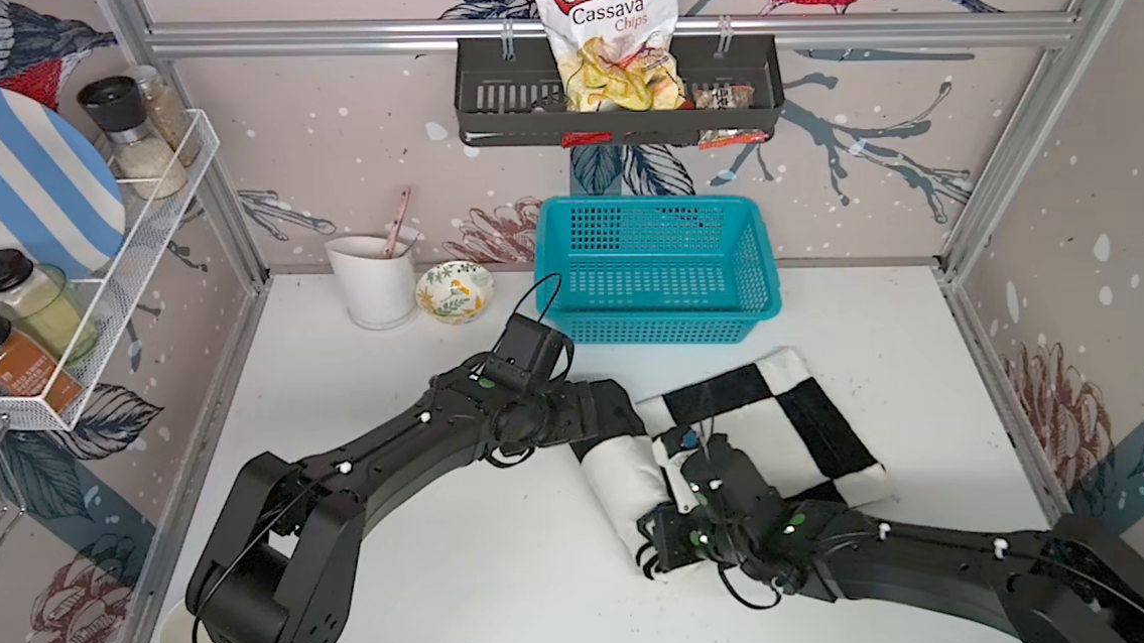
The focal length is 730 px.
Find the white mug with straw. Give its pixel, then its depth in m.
(374, 271), 1.062 m
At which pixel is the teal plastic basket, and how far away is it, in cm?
(641, 270), 123.2 cm
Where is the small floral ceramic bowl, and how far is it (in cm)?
(456, 293), 119.0 cm
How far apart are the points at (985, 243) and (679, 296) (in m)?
0.51
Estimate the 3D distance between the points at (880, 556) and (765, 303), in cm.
54.7
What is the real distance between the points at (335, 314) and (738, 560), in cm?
74.8
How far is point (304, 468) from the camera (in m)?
0.51
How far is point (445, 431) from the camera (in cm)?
60.5
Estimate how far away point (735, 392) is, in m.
1.05
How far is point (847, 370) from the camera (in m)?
1.09
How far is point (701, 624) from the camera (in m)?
0.86
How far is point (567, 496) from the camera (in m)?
0.99
